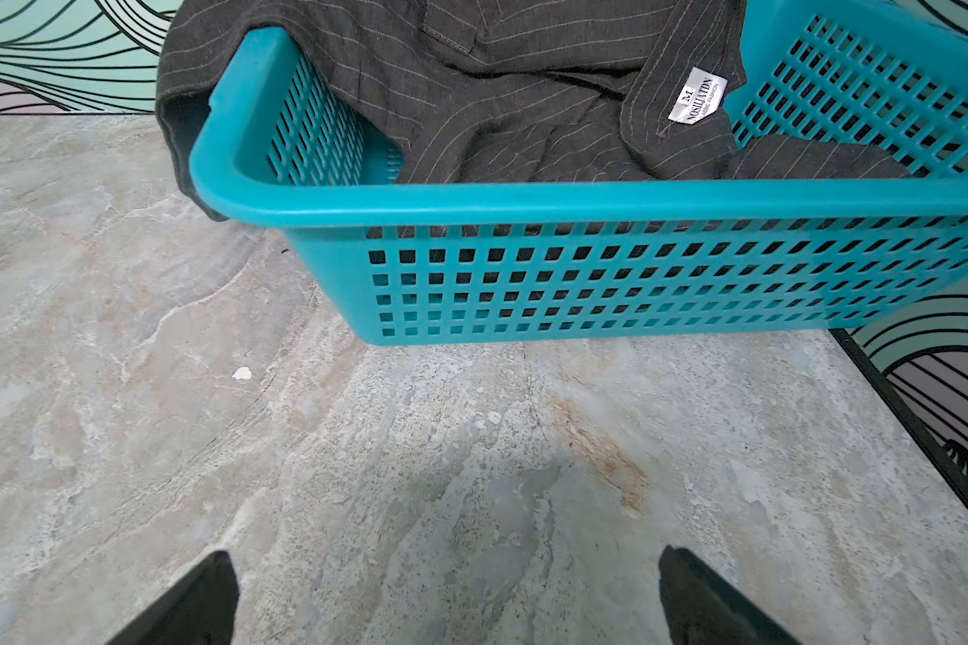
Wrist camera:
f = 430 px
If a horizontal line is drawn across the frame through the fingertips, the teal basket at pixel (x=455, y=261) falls above it.
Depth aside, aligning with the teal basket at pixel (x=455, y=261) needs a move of 6mm to the right and 38mm up.
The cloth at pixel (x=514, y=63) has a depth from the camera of 274mm.
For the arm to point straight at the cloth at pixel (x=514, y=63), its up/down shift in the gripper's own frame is 106mm up.
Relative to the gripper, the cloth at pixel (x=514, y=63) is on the right.
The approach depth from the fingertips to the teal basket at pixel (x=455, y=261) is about 86mm.
